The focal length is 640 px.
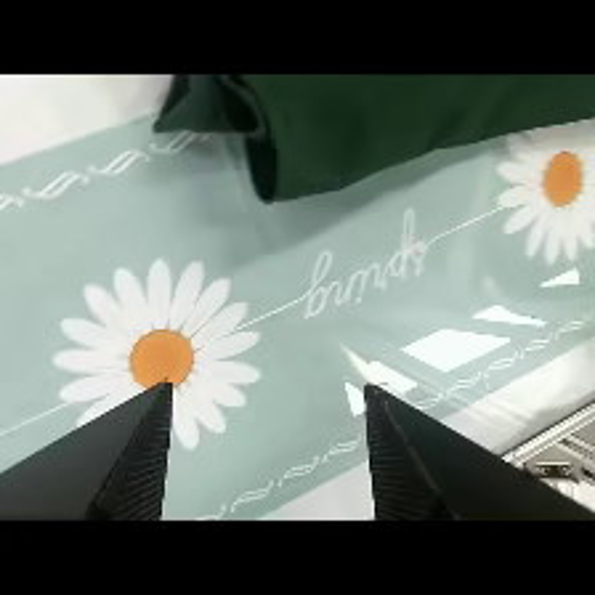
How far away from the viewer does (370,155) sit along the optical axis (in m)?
0.339

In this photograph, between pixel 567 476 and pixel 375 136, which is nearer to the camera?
pixel 375 136

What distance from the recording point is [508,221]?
44.4 centimetres

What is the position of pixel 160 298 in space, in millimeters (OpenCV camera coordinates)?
(-65, -5, 358)

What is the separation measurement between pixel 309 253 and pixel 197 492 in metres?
0.163

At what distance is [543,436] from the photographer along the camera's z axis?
1.625 ft

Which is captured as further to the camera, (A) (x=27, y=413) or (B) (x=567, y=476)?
(B) (x=567, y=476)

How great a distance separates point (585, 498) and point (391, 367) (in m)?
0.185

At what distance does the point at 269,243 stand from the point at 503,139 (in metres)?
0.181

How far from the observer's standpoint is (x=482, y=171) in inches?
16.82

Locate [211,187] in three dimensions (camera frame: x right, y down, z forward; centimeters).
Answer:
(-3.7, -6.8, 35.7)

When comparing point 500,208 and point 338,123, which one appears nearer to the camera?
point 338,123

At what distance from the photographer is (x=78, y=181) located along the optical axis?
12.95 inches

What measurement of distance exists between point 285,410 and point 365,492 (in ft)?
0.307

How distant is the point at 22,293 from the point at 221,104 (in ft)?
0.463

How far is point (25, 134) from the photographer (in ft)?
1.033

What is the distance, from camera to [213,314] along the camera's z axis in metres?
0.373

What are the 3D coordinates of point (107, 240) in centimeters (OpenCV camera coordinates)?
(-9.1, -3.6, 34.1)

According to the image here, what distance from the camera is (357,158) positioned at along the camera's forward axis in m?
0.335

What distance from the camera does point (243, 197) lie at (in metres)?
0.365

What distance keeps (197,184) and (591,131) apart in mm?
292
